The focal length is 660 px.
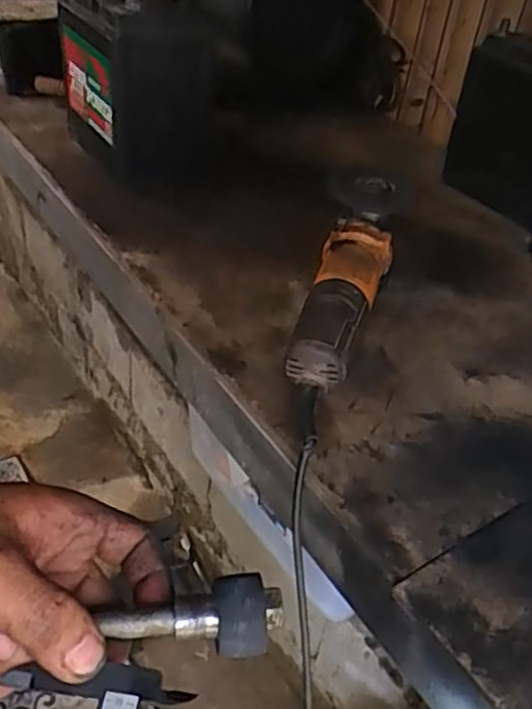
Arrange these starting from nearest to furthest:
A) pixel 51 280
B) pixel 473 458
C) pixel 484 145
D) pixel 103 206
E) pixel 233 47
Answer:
pixel 473 458 → pixel 103 206 → pixel 484 145 → pixel 233 47 → pixel 51 280

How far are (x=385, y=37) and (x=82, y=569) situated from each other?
105.5cm

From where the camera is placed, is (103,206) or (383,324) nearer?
(383,324)

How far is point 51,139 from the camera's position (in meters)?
0.936

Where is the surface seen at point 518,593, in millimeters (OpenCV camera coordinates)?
(169, 160, 428)

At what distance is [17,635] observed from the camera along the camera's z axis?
238mm

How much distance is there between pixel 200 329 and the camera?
0.625m

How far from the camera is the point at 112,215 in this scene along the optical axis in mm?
778

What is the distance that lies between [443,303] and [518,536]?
31.0cm

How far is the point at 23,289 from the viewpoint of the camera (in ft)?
7.805

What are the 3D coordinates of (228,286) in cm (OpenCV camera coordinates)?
(-3.8, -7.0, 68.8)

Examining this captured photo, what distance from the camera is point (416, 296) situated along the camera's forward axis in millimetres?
717

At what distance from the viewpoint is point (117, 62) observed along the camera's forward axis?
738mm

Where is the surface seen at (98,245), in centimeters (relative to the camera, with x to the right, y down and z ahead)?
(-18.8, -12.2, 76.3)

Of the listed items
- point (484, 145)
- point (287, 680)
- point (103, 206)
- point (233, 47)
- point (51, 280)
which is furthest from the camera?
point (51, 280)

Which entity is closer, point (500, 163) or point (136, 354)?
point (500, 163)

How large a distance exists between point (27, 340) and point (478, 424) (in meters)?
1.872

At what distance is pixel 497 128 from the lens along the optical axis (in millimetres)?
862

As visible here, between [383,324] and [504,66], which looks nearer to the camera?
[383,324]

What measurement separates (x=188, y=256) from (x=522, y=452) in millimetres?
404

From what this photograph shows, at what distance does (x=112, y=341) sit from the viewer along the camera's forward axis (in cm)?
172.8

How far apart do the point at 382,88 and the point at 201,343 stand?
0.774 metres

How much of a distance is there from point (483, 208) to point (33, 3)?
76.0 cm
